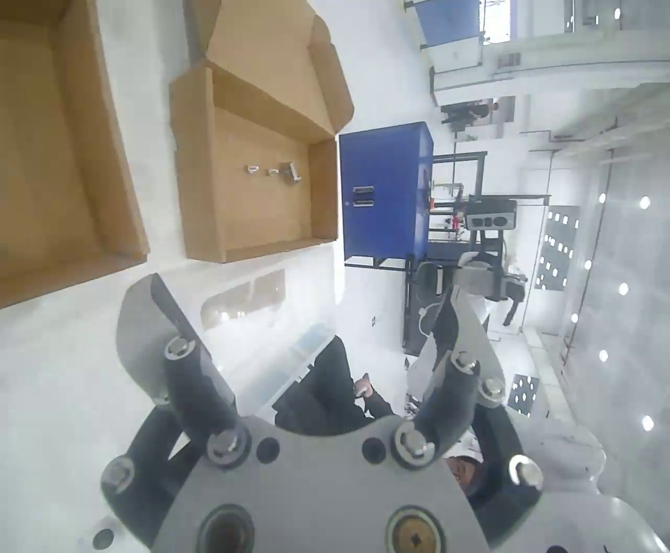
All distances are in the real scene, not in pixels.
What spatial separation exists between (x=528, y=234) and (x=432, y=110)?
3.625 metres

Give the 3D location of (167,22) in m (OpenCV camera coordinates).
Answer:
(-0.186, -0.300, 0.268)

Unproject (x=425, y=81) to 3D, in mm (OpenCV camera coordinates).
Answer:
(2169, -4217, 5222)

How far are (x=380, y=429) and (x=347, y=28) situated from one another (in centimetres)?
310.1

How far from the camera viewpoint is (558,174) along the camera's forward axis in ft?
16.683

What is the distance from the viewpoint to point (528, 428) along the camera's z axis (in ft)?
1.470

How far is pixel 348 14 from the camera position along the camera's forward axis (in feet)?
7.016

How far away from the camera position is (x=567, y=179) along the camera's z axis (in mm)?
5042

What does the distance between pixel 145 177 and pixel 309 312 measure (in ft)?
1.398

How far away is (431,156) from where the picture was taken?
4.600ft

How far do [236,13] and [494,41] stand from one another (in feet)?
22.371

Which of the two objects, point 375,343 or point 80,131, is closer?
point 80,131

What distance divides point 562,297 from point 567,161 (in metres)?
3.050

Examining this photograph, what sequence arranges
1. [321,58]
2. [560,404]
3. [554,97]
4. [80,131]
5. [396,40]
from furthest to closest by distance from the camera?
[560,404] > [554,97] > [396,40] > [321,58] > [80,131]

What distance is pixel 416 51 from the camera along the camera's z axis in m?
4.503

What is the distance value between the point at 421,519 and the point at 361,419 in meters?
1.344

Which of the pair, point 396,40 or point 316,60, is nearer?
point 316,60

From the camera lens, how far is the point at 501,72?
15.325ft

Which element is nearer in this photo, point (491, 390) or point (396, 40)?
point (491, 390)

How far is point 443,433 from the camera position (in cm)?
6.3

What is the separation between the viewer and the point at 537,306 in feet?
19.442

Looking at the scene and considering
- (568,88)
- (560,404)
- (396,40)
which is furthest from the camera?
(560,404)

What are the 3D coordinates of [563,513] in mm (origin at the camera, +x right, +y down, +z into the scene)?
(307, 306, 278)
